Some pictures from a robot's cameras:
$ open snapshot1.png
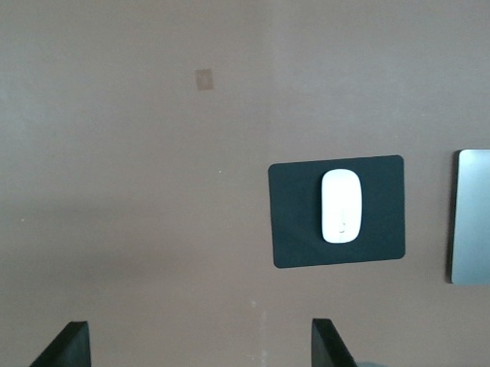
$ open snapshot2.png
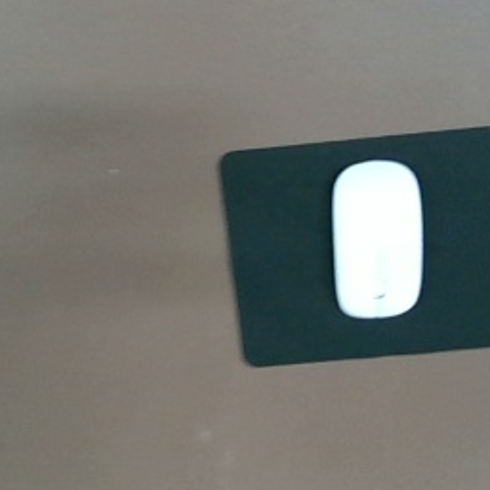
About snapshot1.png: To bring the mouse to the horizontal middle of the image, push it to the left.
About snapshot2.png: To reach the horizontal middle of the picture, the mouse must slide left.
